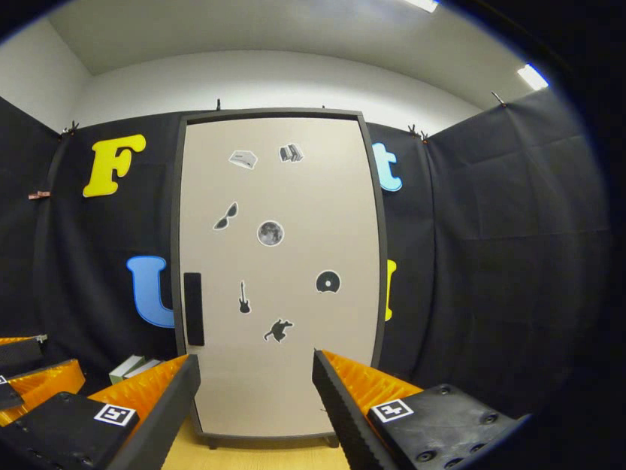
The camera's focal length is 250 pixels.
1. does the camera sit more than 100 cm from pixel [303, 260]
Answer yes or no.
no
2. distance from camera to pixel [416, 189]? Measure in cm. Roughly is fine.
around 111 cm
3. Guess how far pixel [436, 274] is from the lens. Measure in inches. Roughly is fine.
around 38 in
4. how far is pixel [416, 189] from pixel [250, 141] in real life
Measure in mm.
around 939 mm
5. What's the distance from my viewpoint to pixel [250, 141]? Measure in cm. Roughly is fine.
around 42 cm
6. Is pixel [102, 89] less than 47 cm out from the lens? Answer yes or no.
no
